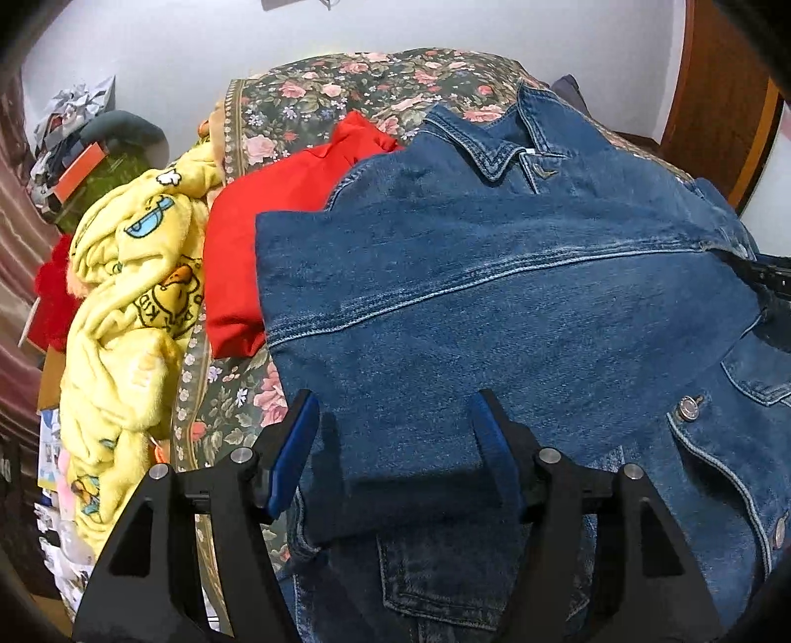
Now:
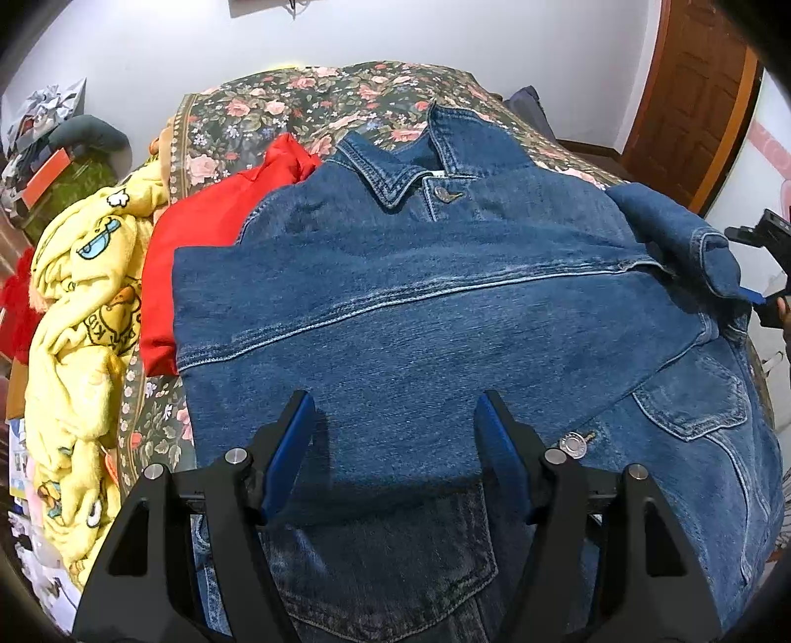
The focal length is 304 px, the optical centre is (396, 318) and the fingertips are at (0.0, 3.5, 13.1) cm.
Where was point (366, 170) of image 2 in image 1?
[465, 142]
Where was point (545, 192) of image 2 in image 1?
[627, 174]
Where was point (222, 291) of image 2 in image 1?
[320, 258]
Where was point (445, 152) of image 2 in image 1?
[535, 130]
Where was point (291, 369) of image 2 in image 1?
[424, 338]
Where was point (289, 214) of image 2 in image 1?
[393, 180]
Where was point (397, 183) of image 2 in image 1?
[498, 156]
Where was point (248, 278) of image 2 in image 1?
[350, 244]
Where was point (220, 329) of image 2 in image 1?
[322, 298]
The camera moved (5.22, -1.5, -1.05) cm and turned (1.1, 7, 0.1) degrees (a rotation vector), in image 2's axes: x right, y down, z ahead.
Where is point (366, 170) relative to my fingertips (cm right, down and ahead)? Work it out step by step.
In image 1: (465, 142)
Lens distortion: too large to triangulate
Depth ≈ 21.9 cm
Right of the camera ≈ -2.4 cm
Down from the camera ≈ -11.6 cm
From the fingertips = (right, down, depth) - fingertips = (-2.4, -11.6, 21.9) - (0.0, 3.5, 13.1) = (-2.4, -15.1, 8.8) cm
Between the fingers? no
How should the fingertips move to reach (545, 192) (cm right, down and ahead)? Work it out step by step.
In image 1: (627, 174)
Lens distortion: too large to triangulate
Depth ≈ 22.2 cm
Right of the camera ≈ 12.7 cm
Down from the camera ≈ -10.8 cm
From the fingertips = (right, down, depth) - fingertips = (12.7, -10.8, 22.2) - (0.0, 3.5, 13.1) = (12.7, -14.3, 9.1) cm
Between the fingers? no
